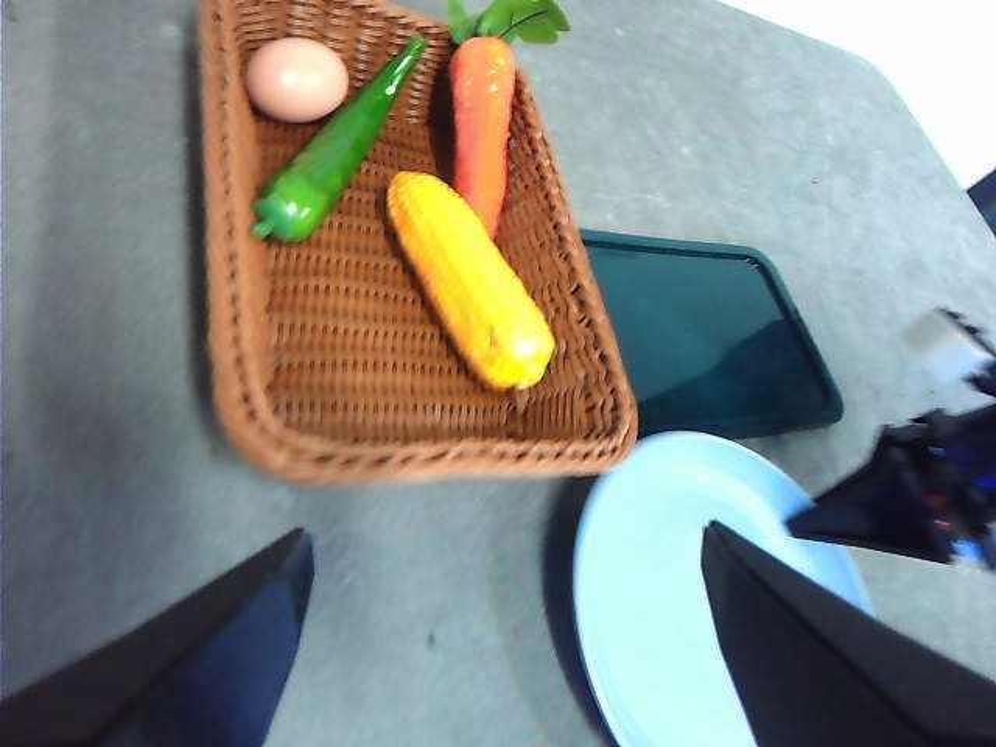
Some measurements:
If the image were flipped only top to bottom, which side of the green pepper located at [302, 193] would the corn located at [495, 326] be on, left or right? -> Right.
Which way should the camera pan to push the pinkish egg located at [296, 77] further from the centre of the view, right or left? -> Right.
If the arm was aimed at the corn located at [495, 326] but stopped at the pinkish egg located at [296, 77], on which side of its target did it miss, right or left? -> Left.
